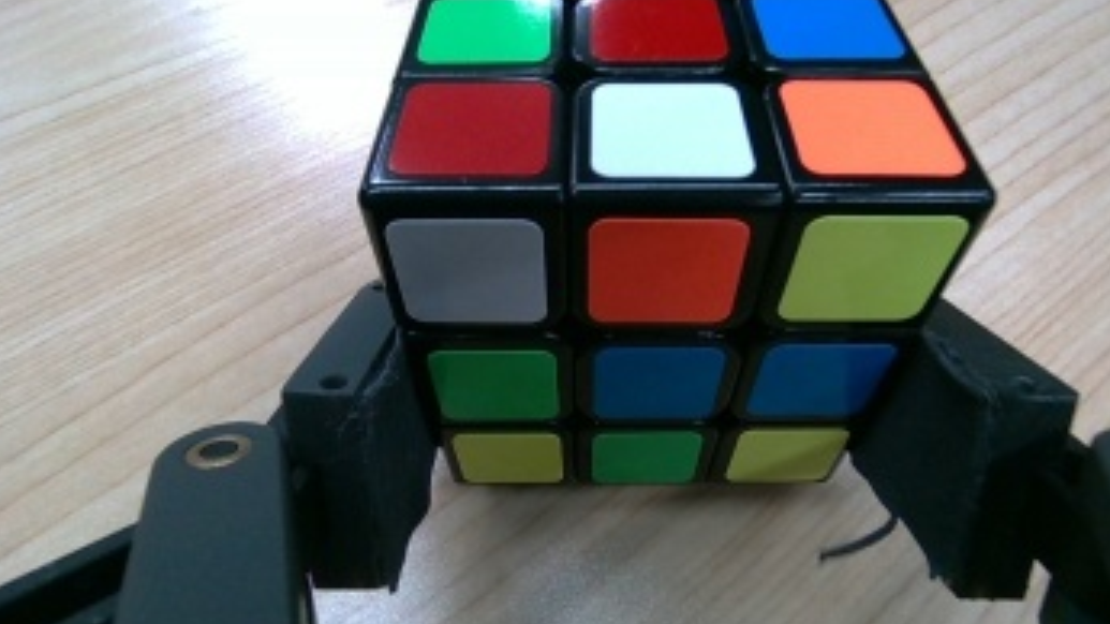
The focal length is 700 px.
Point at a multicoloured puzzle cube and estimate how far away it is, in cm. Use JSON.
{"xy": [677, 188], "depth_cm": 6.1}
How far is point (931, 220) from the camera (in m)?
0.06
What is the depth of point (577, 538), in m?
0.11
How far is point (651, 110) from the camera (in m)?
0.07
